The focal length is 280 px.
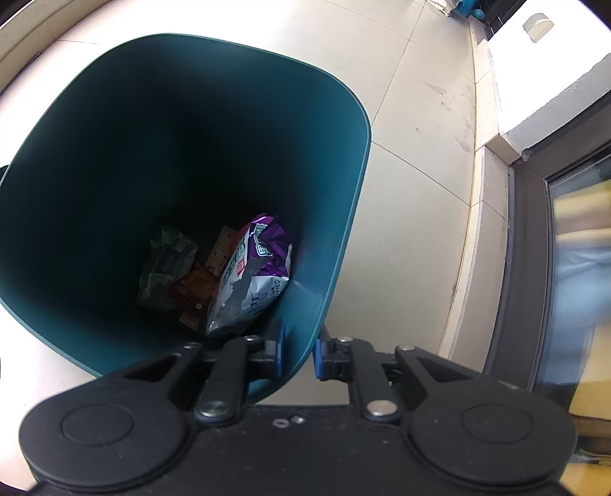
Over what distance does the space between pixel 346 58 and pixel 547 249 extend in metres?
0.619

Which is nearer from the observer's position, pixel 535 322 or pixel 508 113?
pixel 535 322

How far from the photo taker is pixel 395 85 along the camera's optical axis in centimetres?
57.6

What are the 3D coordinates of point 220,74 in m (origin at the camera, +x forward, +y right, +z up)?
(0.150, -0.056, 0.122)

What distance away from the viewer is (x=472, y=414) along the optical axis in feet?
0.163

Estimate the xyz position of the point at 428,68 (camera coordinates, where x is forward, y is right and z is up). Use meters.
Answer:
(0.645, 0.368, 0.577)

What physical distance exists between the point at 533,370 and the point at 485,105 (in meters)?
0.693

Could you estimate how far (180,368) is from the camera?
73 millimetres

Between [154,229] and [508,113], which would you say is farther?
[508,113]

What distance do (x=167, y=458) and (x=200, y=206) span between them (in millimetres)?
346

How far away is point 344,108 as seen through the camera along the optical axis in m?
0.144

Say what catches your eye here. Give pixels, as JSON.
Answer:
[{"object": "purple snack bag", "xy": [251, 275]}, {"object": "teal trash bin", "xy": [343, 198]}]

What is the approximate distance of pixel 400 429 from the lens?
0.168 ft

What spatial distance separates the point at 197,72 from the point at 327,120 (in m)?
0.095

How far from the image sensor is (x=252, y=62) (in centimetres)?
13.8

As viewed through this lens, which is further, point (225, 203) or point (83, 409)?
point (225, 203)

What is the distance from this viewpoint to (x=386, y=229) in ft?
1.536

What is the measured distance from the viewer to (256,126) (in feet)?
0.654
